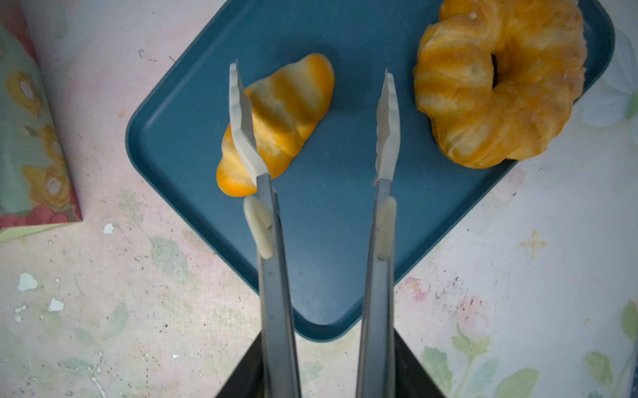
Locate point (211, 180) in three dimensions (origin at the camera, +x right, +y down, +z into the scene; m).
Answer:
(-0.107, -0.024, 0.213)

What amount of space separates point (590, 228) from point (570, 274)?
0.05 m

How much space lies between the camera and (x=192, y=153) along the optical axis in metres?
0.21

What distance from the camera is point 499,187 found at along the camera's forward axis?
0.22 metres

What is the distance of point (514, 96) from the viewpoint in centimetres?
17.3

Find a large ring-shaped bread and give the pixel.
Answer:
[483, 131]

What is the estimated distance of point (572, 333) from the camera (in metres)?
0.23

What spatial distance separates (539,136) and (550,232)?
0.346 ft

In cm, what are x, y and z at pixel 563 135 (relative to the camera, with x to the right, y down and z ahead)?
(22.8, -6.7, 21.5)

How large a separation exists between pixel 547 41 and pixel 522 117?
0.05 m

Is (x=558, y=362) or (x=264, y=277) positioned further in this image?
(x=558, y=362)

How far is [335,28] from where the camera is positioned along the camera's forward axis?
19.7 centimetres

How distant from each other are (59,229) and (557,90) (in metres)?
0.45

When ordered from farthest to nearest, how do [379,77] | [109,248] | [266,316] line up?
[109,248], [379,77], [266,316]

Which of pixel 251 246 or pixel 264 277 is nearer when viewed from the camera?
pixel 264 277

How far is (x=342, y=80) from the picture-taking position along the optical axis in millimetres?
201

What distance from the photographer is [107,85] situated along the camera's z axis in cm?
21.0

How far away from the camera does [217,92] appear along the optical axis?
20.6cm
